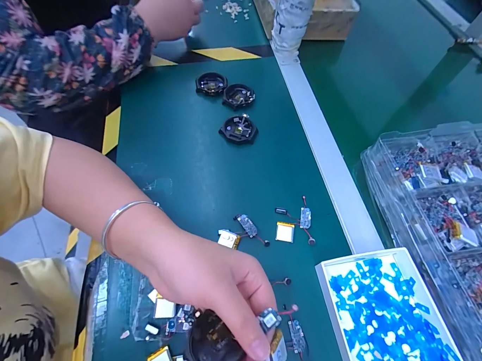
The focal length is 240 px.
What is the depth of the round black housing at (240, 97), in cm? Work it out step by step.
Opposite edges: (222, 97), (255, 97)
Actual span: about 5.4 cm
Span in the image = 255 - 222 = 33 px
Distance from the camera = focal length * actual span / span in the image = 240 * 5.4 / 33 = 39.3 cm
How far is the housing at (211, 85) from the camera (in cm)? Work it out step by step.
Opposite edges: (195, 84), (227, 84)
Actual span: about 5.6 cm
Span in the image = 227 - 195 = 32 px
Distance from the camera = focal length * actual span / span in the image = 240 * 5.6 / 32 = 42.0 cm
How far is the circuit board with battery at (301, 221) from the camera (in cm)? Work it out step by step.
Opposite edges: (275, 208), (315, 243)
Actual span: about 6.7 cm
Span in the image = sqrt((315 - 275)^2 + (243 - 208)^2) = 53 px
Distance from the camera = focal length * actual span / span in the image = 240 * 6.7 / 53 = 30.3 cm
